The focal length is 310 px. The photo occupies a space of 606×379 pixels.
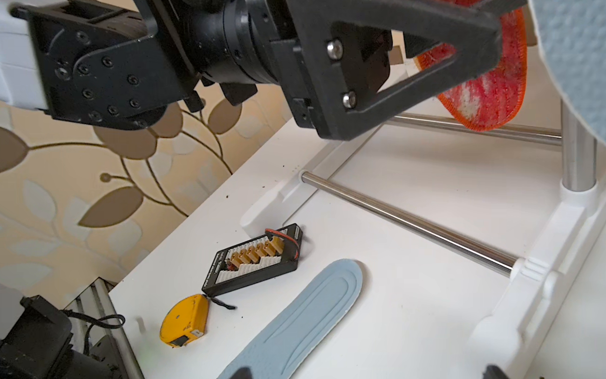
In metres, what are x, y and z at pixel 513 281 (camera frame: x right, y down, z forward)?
(0.159, 0.065, 0.208)

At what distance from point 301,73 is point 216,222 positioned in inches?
20.58

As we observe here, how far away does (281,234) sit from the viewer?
0.428m

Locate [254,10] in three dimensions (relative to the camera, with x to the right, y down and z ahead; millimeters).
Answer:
(-20, -74, 151)

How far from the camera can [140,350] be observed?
0.482 meters

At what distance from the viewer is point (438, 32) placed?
0.120 metres

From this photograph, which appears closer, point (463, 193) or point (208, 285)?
point (463, 193)

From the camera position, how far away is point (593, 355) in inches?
7.07

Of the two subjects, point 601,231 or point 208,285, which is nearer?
point 601,231

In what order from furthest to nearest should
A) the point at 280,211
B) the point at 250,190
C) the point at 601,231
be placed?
the point at 250,190 > the point at 280,211 > the point at 601,231

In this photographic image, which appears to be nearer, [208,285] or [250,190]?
[208,285]

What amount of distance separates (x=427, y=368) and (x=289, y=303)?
0.606 ft

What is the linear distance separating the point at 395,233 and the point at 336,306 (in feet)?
0.346

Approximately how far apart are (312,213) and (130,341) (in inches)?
12.69

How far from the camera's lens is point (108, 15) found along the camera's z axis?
22.2 centimetres

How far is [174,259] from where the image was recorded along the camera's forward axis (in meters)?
0.620

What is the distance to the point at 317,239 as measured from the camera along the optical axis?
1.429 feet

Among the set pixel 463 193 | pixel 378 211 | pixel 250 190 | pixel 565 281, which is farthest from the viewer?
pixel 250 190

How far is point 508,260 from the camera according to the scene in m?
0.256

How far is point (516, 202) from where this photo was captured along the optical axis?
29.5 cm

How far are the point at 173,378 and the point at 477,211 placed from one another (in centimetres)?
40.4

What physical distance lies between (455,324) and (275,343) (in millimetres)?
196

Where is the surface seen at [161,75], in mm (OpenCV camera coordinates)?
(-81, -63, 212)
